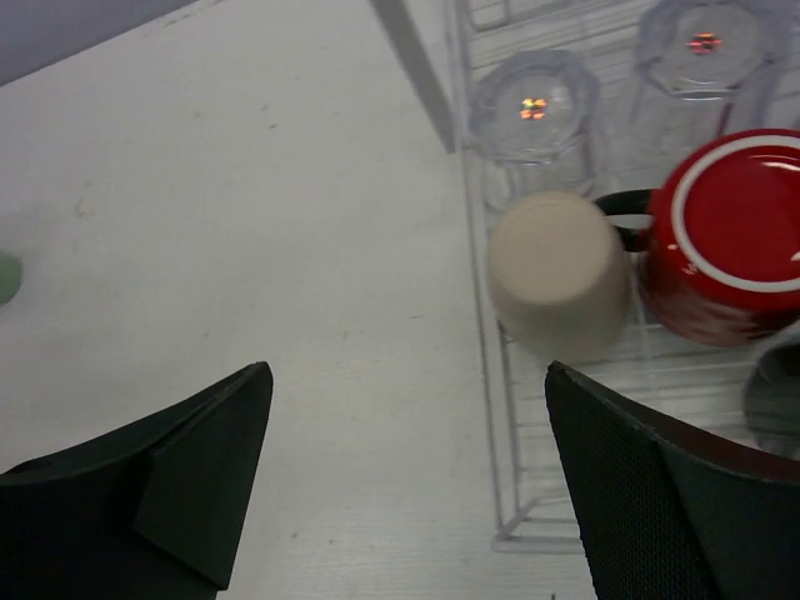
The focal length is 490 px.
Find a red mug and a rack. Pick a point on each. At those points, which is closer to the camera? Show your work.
Red mug: at (718, 265), depth ≈ 20.2 cm
Rack: at (681, 378), depth ≈ 31.2 cm
Depths: 20.2 < 31.2
Closer: red mug
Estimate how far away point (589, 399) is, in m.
0.114
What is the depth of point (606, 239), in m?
0.204
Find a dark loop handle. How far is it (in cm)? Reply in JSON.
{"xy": [623, 203], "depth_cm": 25.7}
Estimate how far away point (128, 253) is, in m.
0.513
